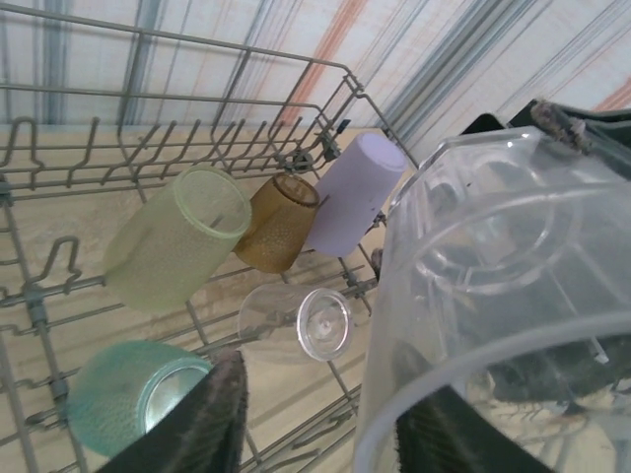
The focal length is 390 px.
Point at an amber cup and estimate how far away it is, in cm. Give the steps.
Pixel: (279, 222)
Opposite edges: (256, 268), (298, 176)
Size in the image = sqrt((298 - 256)**2 + (268 - 176)**2) = 101 px
Physical size ~ 9.6 cm
Depth = focal length * physical size / size in the image = 390 * 9.6 / 101 = 37.1 cm
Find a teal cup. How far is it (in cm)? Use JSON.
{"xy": [128, 393], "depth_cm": 20.3}
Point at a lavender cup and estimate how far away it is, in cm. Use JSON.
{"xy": [350, 192], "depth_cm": 39.4}
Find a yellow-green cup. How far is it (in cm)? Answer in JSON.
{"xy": [177, 236], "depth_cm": 25.7}
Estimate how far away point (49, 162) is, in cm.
39.2
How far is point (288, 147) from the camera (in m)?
0.613
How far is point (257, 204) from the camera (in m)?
0.354
